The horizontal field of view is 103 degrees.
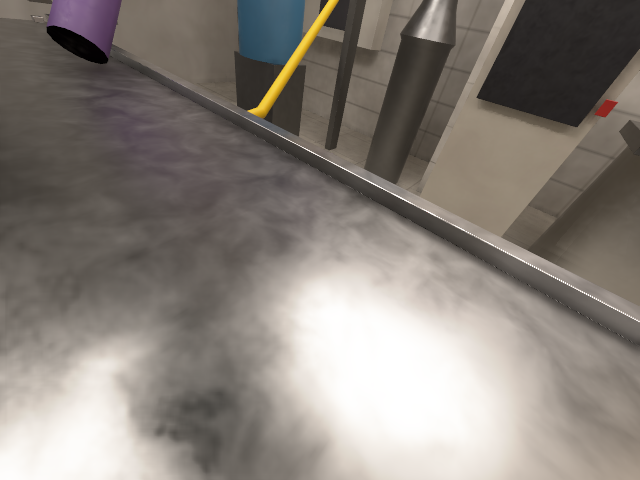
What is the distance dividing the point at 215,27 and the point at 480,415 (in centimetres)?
510.5

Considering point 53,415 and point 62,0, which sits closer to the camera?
point 53,415

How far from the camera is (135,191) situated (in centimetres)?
31.4

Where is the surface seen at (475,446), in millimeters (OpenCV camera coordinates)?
(104, 138, 170)

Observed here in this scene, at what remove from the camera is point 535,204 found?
251.3 centimetres

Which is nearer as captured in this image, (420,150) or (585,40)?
(585,40)

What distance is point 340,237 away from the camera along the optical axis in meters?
0.31

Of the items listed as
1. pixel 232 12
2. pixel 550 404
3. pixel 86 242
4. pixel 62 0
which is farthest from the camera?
pixel 232 12

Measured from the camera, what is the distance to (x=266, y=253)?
0.27m

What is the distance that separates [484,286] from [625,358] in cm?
13.0

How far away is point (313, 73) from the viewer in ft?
11.39

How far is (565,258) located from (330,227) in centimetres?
187.7

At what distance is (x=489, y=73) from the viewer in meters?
1.24

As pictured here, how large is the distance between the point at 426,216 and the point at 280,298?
226mm

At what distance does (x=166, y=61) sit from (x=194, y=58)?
1.359 feet

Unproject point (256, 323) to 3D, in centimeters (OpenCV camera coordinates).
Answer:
(-5.2, 6.9, 21.1)

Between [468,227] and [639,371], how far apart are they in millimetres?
194

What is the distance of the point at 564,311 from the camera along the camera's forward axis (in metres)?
0.28

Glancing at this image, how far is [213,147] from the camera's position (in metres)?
0.43

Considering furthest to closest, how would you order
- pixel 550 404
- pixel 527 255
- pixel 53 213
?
1. pixel 527 255
2. pixel 53 213
3. pixel 550 404

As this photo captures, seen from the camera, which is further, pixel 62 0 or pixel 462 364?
pixel 62 0

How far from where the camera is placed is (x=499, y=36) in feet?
3.93

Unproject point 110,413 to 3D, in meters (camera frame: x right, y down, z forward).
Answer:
(-0.126, 0.104, 0.153)
